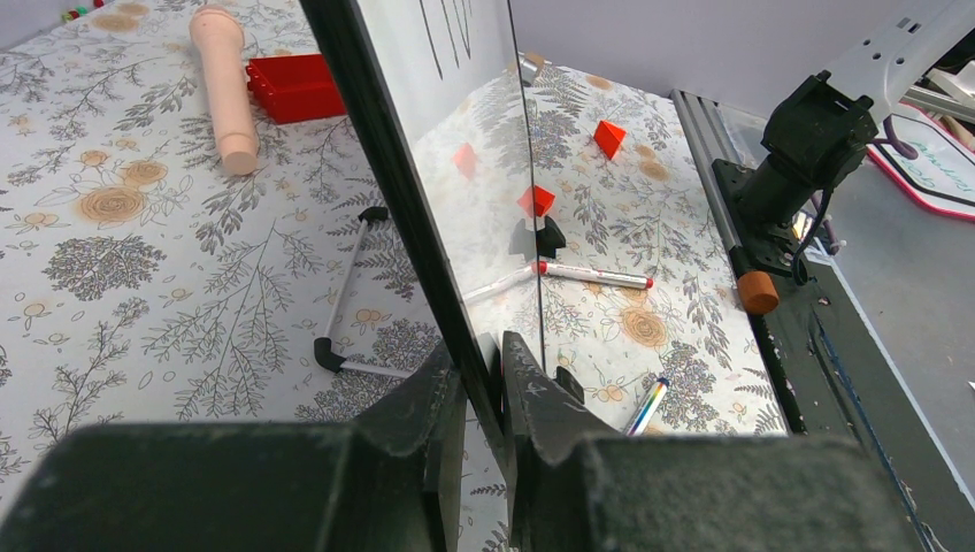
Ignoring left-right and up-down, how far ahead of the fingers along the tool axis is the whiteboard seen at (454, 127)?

In the gripper's forward direction, the gap from the tips to the whiteboard seen at (454, 127) measures 15 millimetres.

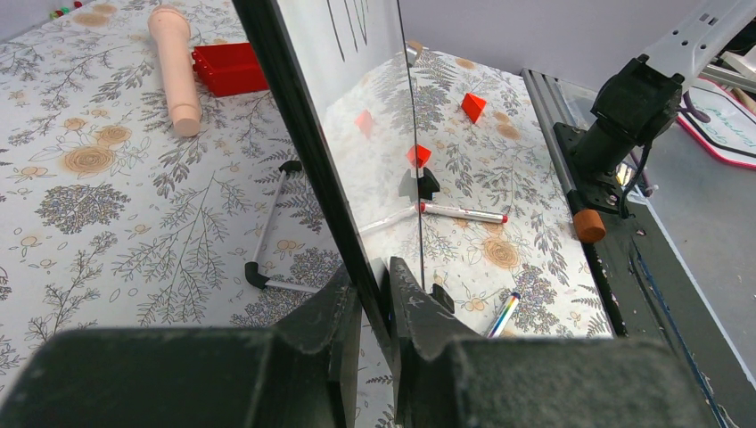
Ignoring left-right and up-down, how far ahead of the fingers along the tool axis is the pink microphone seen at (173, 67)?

In the gripper's forward direction, the gap from the tips to the pink microphone seen at (173, 67) measures 332 millimetres.

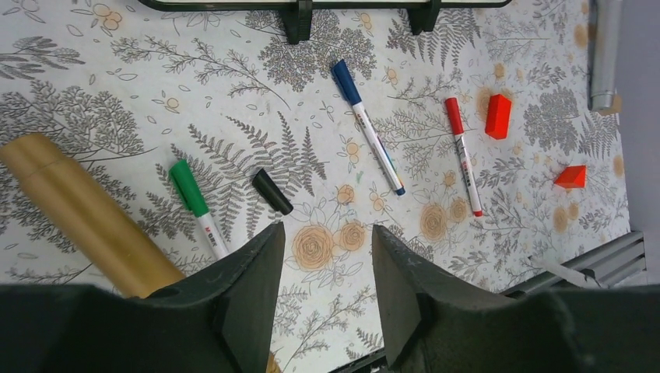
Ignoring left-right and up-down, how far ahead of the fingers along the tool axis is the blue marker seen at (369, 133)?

In the gripper's forward direction, the gap from the tips to the blue marker seen at (369, 133) measures 164 millimetres.

